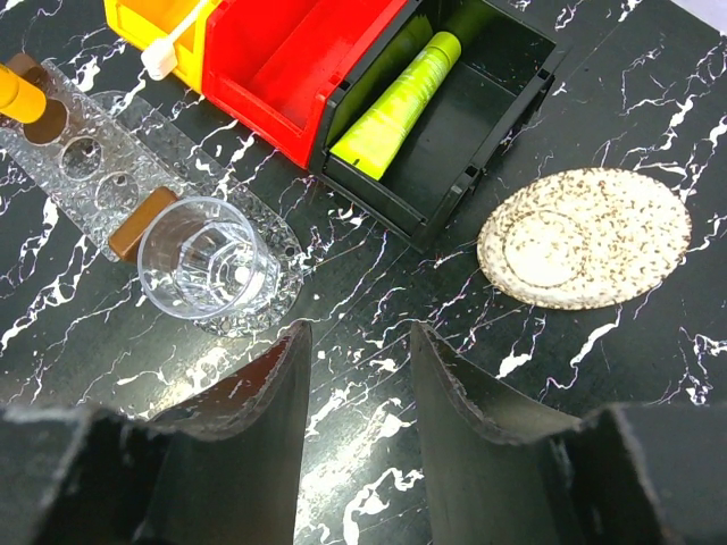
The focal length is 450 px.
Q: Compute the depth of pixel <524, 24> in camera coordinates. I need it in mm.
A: 321 millimetres
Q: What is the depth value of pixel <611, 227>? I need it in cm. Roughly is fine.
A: 36 centimetres
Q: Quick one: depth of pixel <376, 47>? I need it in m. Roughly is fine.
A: 0.33 metres
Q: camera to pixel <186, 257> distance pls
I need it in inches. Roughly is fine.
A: 14 inches
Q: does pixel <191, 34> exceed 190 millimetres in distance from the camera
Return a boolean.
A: true
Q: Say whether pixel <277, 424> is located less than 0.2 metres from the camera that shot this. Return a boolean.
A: true
